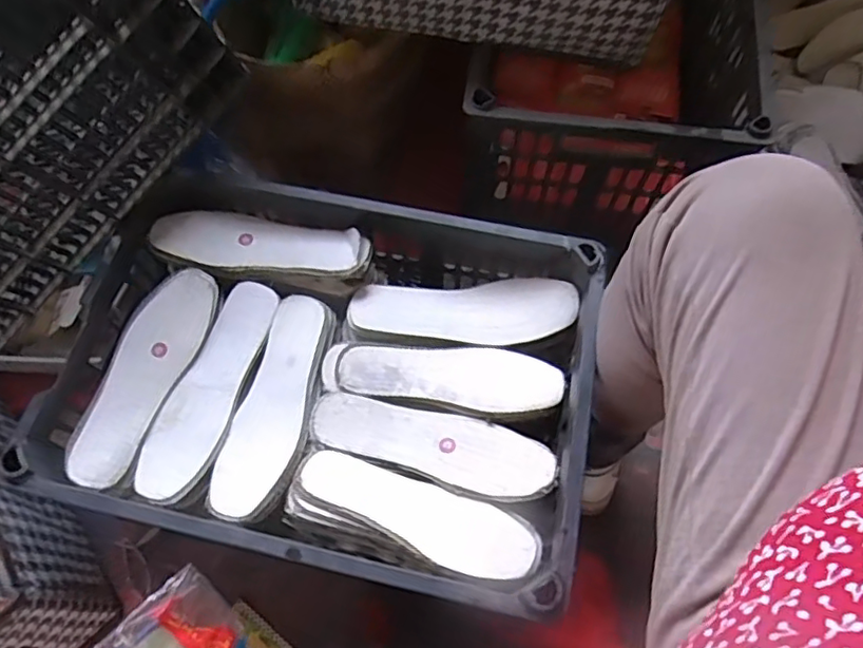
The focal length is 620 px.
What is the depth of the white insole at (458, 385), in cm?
61.3
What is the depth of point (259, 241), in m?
0.63
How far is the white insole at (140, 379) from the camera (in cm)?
59.7
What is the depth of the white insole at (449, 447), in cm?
57.5
